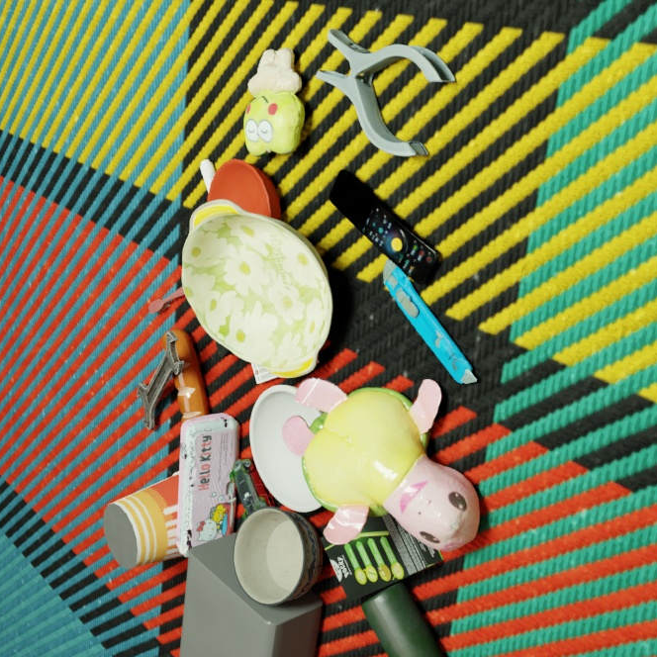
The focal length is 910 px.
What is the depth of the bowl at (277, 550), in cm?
109.8
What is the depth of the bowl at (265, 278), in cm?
101.0
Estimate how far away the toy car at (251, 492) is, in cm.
115.9
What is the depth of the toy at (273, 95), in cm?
98.9
